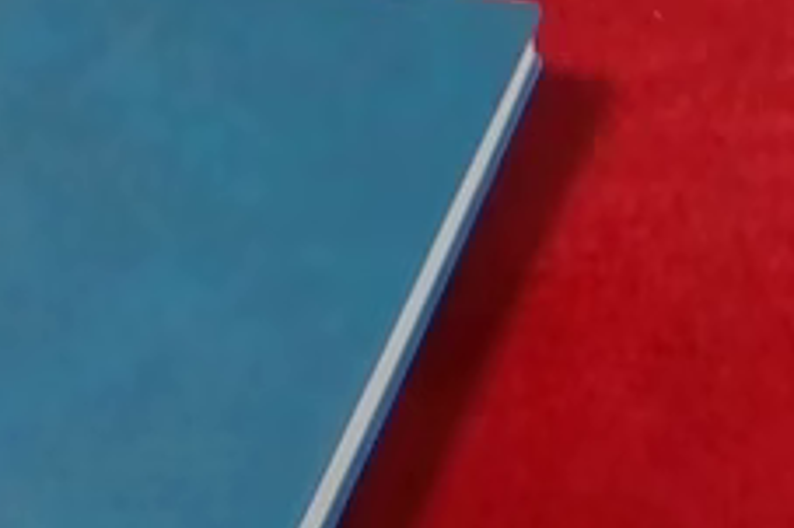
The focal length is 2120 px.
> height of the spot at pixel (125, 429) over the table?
It's 1.8 centimetres up.
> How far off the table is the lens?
The camera is at 35.8 centimetres.
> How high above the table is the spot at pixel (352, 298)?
It's 1.8 centimetres up.
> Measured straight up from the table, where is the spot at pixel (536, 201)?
It's 0.0 centimetres up.
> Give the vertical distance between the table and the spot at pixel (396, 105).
Its height is 1.8 centimetres.
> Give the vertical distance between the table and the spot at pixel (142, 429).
It's 1.8 centimetres up.
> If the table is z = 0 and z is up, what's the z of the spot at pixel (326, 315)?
Its height is 1.8 centimetres.
